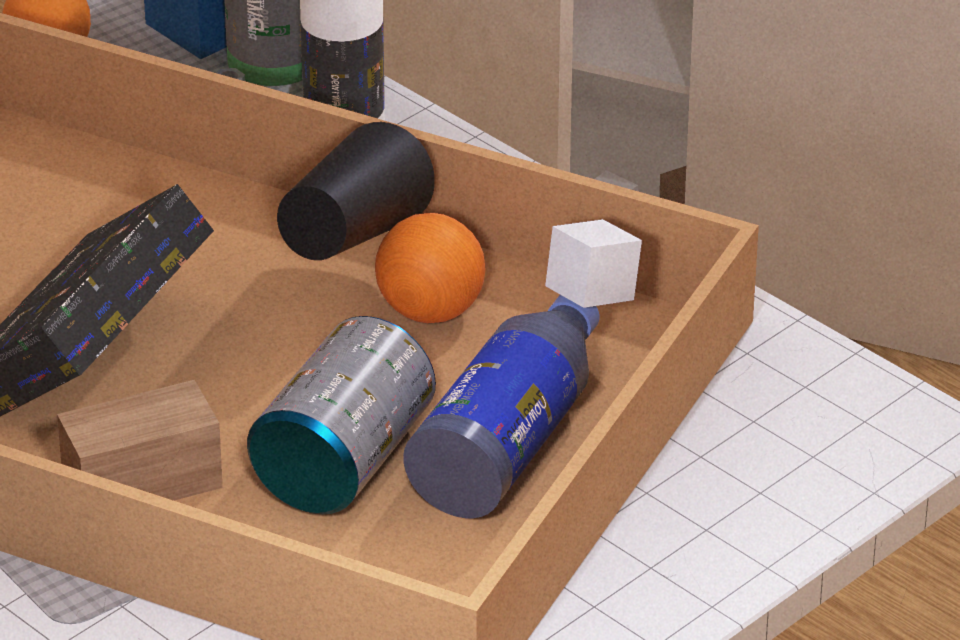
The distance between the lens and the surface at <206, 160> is 2.5 meters.
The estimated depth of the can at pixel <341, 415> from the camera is 2.2 meters.
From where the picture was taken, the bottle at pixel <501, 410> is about 2.2 meters away.
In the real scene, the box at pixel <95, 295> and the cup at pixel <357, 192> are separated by 0.2 meters, point to point.
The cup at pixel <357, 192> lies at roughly 2.3 meters from the camera.
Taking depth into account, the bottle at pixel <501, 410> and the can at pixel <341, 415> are 0.1 meters apart.
